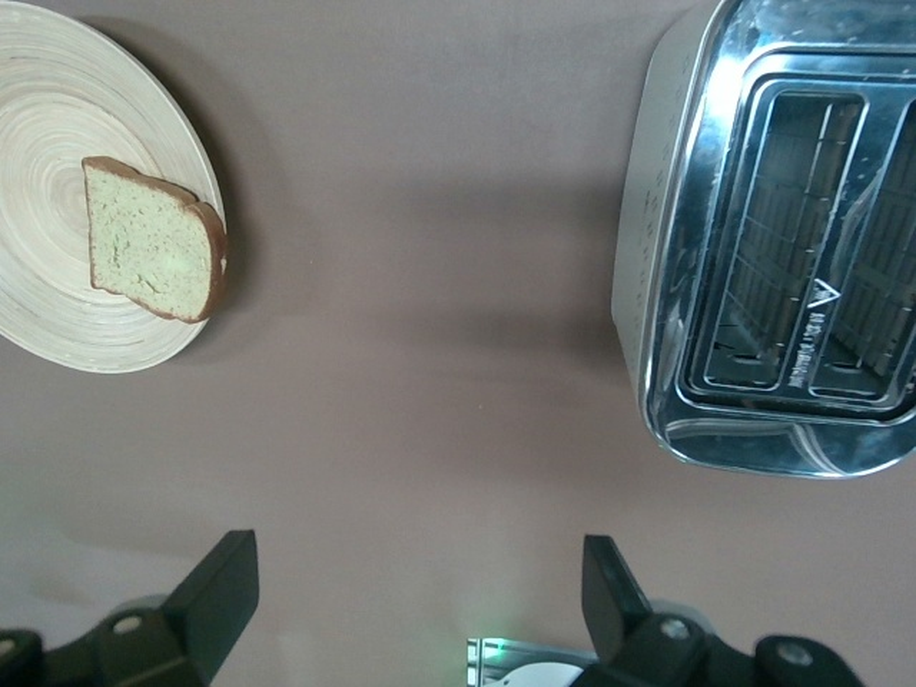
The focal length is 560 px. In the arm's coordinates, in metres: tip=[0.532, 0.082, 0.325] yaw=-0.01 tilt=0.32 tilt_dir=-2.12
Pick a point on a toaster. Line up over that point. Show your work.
Toaster: pixel (765, 296)
Spot straight below the gripper: (507, 270)
Offset right in the picture ~ 0.152 m
Offset up in the picture ~ 0.026 m, after correcting for the viewing angle (in raw pixels, the point is below the landing spot)
Picture right, in the arm's axes = (cos(yaw), sin(yaw)) = (cos(-0.01), sin(-0.01)) = (1.000, -0.010)
Picture up, in the arm's axes = (-sin(yaw), cos(yaw)) = (0.010, 1.000)
Move = offset right * picture right + offset up * picture up = 0.152 * (1.000, -0.010) + 0.026 * (0.010, 1.000) = (0.152, 0.024) m
Goal = tip + move = (0.532, 0.082) + (0.152, 0.024) = (0.684, 0.106) m
Length of the move = sqrt(0.152**2 + 0.024**2) = 0.154 m
Lined up already (within 0.02 m)? 0.154 >= 0.02, so no
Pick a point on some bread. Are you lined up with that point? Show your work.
Bread: pixel (158, 239)
Spot straight below the gripper: (507, 270)
Offset right in the picture ~ -0.284 m
Offset up in the picture ~ 0.031 m
Picture right, in the arm's axes = (cos(yaw), sin(yaw)) = (cos(-0.01), sin(-0.01)) = (1.000, -0.010)
Picture up, in the arm's axes = (-sin(yaw), cos(yaw)) = (0.010, 1.000)
Move = offset right * picture right + offset up * picture up = -0.284 * (1.000, -0.010) + 0.031 * (0.010, 1.000) = (-0.284, 0.034) m
Goal = tip + move = (0.532, 0.082) + (-0.284, 0.034) = (0.248, 0.116) m
Length of the move = sqrt((-0.284)**2 + 0.034**2) = 0.286 m
Lined up (within 0.02 m)? 0.286 >= 0.02, so no
